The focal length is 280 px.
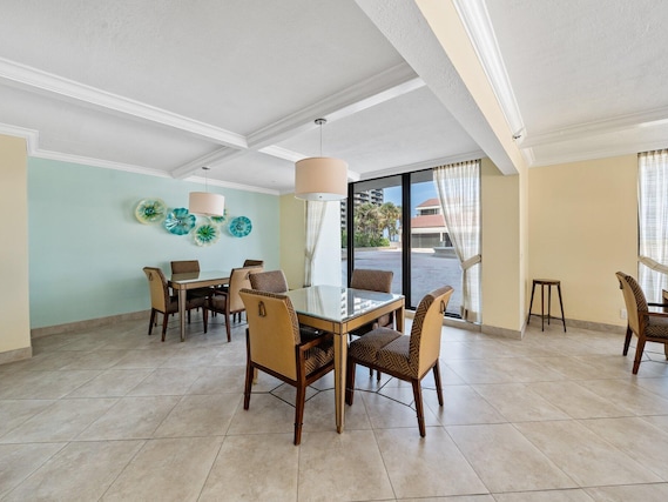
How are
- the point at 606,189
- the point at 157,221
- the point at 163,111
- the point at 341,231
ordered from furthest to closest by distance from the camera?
1. the point at 341,231
2. the point at 157,221
3. the point at 606,189
4. the point at 163,111

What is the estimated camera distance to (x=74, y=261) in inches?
147

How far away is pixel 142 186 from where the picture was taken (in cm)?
432

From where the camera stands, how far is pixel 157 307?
11.5ft

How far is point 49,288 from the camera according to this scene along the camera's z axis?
3549 mm

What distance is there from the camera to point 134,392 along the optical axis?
7.35 feet

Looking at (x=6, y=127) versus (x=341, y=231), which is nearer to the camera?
(x=6, y=127)

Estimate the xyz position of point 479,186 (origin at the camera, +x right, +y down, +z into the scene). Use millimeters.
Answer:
(1948, -874, 3822)

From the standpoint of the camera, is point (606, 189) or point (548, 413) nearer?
point (548, 413)

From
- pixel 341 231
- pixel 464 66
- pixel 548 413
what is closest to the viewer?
pixel 464 66

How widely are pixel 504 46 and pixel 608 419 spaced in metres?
2.59

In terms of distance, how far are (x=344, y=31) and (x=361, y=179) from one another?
339cm

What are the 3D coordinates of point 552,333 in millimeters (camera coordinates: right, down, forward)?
(2845, 1078, 3747)

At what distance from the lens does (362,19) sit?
1.49m

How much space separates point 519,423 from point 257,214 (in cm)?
538

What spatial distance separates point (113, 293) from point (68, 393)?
227cm

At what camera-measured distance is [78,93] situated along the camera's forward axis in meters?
2.03

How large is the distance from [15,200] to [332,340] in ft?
11.7

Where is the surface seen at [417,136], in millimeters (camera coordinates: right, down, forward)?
(932, -1297, 3187)

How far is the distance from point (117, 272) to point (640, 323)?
20.6 feet

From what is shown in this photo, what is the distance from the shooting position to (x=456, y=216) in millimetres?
4025

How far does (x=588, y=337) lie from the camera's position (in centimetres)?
356

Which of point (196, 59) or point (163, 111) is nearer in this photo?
point (196, 59)
